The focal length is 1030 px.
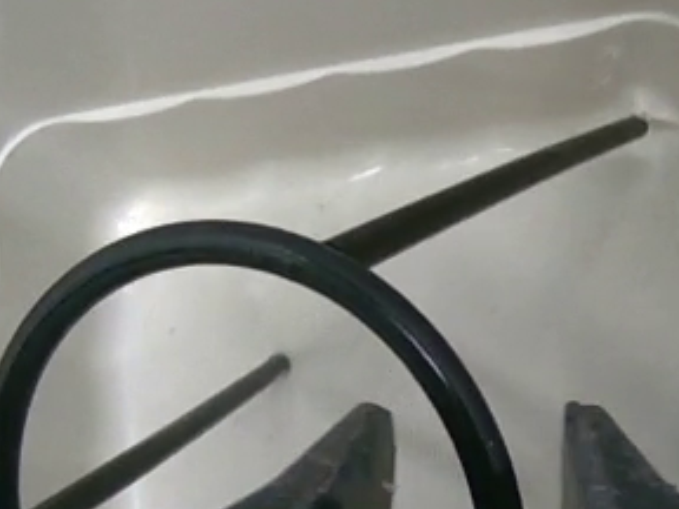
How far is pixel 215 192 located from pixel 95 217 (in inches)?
1.27

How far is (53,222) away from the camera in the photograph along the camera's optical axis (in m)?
0.279

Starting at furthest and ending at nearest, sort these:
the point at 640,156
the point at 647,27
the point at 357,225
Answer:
1. the point at 357,225
2. the point at 640,156
3. the point at 647,27

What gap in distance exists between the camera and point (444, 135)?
0.870ft

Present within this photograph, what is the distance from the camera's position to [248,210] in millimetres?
287

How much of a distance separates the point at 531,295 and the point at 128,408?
0.112 metres

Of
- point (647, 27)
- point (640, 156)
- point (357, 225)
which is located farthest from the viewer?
point (357, 225)

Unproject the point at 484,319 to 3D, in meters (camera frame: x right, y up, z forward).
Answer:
(0.037, -0.017, 0.259)

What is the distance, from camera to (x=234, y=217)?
289 mm

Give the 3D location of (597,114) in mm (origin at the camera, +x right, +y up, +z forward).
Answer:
(66, 36, 255)

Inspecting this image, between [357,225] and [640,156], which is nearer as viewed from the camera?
[640,156]

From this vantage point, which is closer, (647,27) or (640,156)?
(647,27)

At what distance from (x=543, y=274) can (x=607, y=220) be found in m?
0.021

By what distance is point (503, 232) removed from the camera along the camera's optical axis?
0.263 m

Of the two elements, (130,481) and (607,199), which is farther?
(130,481)

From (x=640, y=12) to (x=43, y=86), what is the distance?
0.448ft

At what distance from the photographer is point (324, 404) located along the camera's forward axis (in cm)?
26.9

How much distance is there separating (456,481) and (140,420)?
88 millimetres

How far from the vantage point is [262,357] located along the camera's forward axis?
277 millimetres

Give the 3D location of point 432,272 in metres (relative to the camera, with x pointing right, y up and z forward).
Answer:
(0.025, -0.005, 0.267)

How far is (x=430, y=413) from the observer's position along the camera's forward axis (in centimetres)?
25.9

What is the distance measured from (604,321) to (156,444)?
0.402ft

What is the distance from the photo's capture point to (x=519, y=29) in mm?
230
